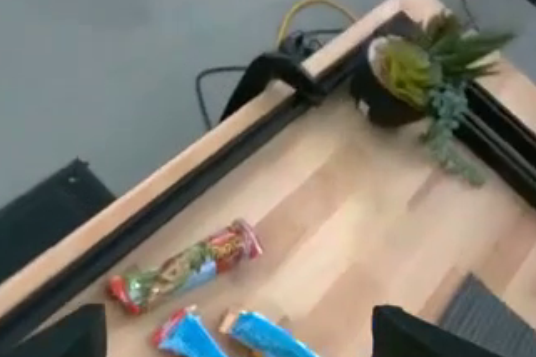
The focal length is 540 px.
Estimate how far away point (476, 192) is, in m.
0.584
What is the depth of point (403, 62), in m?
0.527
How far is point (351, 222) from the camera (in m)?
0.523
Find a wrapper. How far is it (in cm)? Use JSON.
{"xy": [139, 287], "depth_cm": 41.8}
